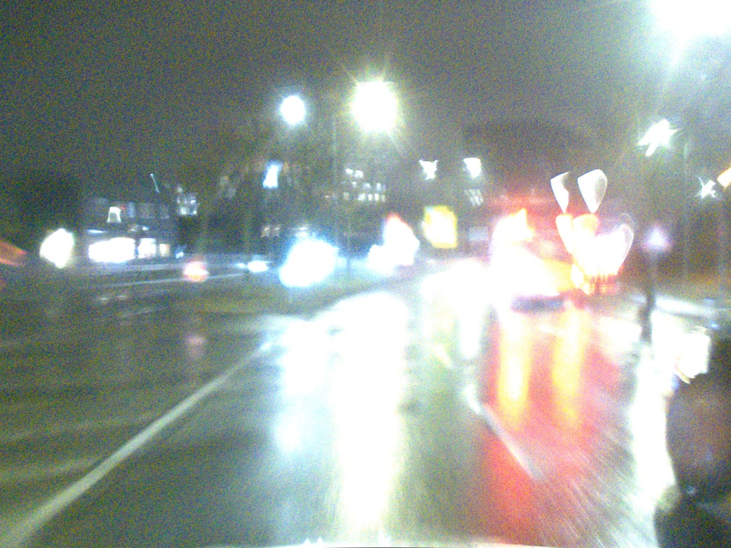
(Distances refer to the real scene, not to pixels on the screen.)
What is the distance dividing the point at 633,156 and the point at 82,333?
1760cm

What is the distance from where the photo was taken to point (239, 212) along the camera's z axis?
25164mm

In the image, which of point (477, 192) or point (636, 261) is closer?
point (636, 261)

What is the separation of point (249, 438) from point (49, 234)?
54203 millimetres

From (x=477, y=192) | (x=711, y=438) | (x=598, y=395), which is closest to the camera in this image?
(x=711, y=438)

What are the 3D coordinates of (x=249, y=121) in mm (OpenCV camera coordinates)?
(-3812, -4778, 24348)

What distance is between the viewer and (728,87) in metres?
15.8

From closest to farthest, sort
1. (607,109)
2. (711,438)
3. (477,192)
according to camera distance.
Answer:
(711,438)
(607,109)
(477,192)

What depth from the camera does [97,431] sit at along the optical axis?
22.0 ft

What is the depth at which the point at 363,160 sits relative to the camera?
39602 mm

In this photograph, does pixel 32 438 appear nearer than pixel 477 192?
Yes

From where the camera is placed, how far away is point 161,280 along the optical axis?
24725 mm

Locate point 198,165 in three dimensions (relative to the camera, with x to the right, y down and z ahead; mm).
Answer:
(-5687, -3541, 25220)

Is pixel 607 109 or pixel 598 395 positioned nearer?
pixel 598 395

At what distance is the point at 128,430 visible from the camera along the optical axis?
671 centimetres

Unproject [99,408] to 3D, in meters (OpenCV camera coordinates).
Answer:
(-2.74, 1.32, 7.68)

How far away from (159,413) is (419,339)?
2760 inches

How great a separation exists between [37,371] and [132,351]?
8.43 ft

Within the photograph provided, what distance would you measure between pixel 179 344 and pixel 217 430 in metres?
18.9

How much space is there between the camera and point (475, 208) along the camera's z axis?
7586cm

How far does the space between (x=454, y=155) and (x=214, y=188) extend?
5381cm

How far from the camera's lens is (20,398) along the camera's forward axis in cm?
807

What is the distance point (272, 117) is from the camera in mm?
24455
